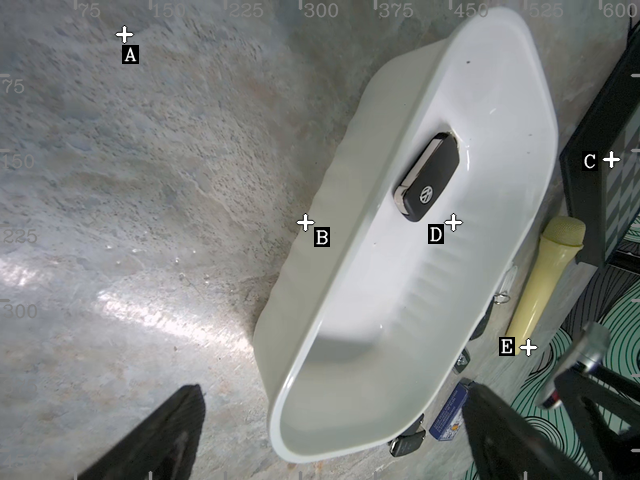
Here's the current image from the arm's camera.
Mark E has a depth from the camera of 22.6 inches.
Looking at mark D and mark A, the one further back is mark D.
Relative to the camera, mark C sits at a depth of 12.6 inches.
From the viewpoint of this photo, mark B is 6.4 inches away.
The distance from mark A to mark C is 19.2 inches.
